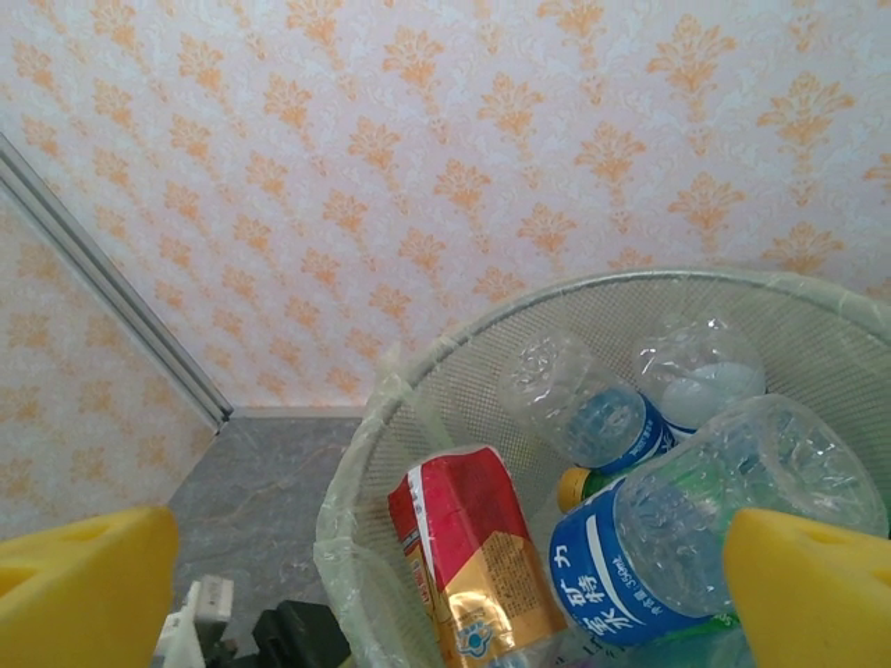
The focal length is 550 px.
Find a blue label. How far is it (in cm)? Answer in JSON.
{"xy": [599, 587], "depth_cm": 22.2}
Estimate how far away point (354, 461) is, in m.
0.286
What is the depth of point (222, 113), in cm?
56.2
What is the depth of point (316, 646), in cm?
33.9
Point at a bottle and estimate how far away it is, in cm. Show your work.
Location: (558, 393)
Endpoints: (551, 446), (616, 375)
Span in pixels = √((616 - 551)² + (446 - 375)²) = 96 px
Real span ≈ 5.9 cm
Distance from the camera = focal length · real span / span in pixels = 550 · 5.9 / 96 = 33.8 cm
